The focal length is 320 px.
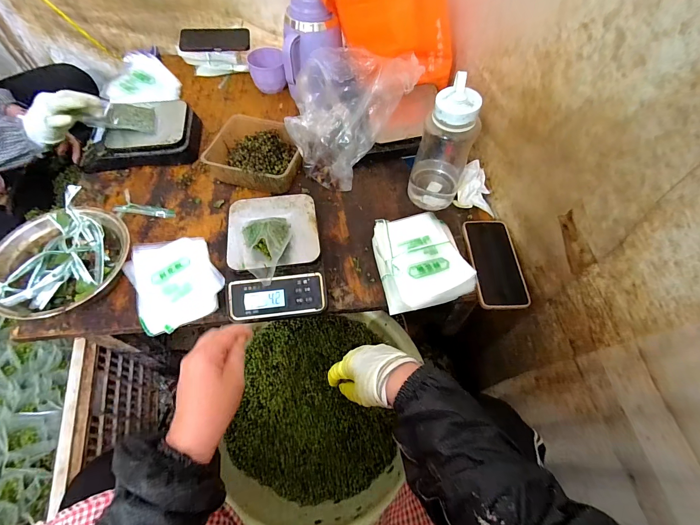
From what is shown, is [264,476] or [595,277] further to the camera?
[264,476]

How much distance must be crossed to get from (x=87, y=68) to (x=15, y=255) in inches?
26.93

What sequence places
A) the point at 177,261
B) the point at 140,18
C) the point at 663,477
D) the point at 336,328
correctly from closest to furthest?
1. the point at 663,477
2. the point at 177,261
3. the point at 336,328
4. the point at 140,18

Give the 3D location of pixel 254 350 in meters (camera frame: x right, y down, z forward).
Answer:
(-0.177, 0.164, 0.594)

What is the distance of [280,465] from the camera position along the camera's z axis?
55.0cm

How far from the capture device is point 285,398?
1.874ft

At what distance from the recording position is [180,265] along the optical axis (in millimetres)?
534

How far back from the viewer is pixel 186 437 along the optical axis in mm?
286

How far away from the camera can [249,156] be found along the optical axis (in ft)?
1.990

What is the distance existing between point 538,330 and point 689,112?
0.344 meters

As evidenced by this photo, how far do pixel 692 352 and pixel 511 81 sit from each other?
1.464 feet

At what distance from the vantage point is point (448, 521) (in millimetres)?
307

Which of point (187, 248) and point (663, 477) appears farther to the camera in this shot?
point (187, 248)

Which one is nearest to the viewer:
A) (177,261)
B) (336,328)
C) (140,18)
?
(177,261)

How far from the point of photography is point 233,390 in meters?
0.322

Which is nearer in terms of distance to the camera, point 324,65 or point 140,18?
point 324,65

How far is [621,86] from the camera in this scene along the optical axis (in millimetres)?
347

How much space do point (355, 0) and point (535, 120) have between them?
38.8cm

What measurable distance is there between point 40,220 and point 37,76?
0.544 metres

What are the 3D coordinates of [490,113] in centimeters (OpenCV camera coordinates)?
(26.3, -27.9, 59.9)

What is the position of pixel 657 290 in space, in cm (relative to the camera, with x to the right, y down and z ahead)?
(31.9, 2.9, 33.3)

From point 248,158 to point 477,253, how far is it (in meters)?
0.522

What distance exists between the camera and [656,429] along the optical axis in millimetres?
339
